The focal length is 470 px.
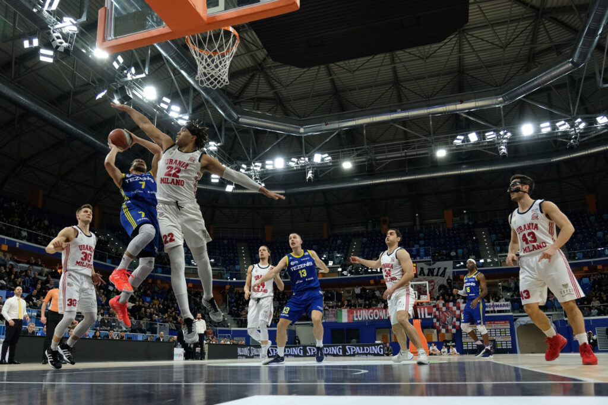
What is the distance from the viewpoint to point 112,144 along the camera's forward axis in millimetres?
5246

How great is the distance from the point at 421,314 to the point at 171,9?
19.1m

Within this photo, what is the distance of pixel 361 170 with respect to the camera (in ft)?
109

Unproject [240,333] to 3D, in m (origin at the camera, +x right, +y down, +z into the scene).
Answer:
(-3.38, 6.99, 25.36)

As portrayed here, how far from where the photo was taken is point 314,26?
14773 mm

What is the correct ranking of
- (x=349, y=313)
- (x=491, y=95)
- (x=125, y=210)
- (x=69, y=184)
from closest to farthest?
(x=125, y=210) → (x=491, y=95) → (x=349, y=313) → (x=69, y=184)

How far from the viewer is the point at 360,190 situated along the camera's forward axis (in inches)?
1371

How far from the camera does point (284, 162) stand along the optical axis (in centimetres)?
2362

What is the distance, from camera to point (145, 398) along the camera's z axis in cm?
269

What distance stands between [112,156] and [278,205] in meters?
31.5

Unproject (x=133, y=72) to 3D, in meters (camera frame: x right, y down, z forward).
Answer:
(-5.46, -4.16, 15.23)

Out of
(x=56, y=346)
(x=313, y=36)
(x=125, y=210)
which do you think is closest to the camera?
(x=125, y=210)

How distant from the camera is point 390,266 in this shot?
7.96 meters

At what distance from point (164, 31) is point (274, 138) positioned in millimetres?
22971

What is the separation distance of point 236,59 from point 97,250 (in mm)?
13087

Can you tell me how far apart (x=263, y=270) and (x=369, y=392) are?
25.5 feet

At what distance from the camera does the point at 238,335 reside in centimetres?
2525

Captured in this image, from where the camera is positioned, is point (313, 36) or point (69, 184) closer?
point (313, 36)

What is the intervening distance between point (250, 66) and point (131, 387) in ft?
62.1

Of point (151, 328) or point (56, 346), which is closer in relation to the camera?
point (56, 346)

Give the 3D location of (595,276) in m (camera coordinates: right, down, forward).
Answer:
(16.54, 4.20, 26.95)

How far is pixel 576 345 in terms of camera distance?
777 inches

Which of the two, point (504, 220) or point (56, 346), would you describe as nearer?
point (56, 346)
